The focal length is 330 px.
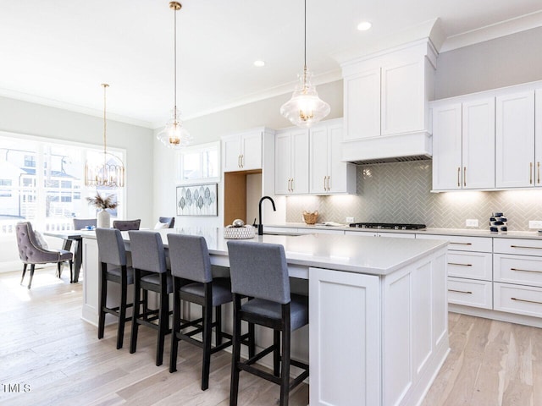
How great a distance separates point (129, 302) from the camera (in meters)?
3.30

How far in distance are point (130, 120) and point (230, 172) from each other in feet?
10.5

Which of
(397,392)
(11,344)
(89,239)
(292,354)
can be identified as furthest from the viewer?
(89,239)

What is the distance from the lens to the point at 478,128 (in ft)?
11.8

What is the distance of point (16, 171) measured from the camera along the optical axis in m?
5.87

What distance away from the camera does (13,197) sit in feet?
19.1

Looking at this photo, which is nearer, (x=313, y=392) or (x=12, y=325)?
(x=313, y=392)

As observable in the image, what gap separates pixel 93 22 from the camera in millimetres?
3539

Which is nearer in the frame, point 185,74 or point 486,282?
point 486,282

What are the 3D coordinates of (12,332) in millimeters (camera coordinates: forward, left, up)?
(3080, 2417, -1214)

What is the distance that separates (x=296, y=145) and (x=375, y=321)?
12.5 feet

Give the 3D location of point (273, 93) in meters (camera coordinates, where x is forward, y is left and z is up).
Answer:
(5.67, -0.05, 1.89)

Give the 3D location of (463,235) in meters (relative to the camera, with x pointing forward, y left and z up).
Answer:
(3.48, -2.04, -0.34)

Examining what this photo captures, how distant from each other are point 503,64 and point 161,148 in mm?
6555

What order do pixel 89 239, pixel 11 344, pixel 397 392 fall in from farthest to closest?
pixel 89 239 → pixel 11 344 → pixel 397 392

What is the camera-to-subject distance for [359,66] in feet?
13.7

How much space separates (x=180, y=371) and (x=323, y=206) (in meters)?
3.37

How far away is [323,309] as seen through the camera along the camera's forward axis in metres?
1.72

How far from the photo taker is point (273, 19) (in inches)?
138

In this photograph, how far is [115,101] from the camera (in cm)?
620

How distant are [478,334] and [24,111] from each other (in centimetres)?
743

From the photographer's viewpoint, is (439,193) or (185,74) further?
(185,74)

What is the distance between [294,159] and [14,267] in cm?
524
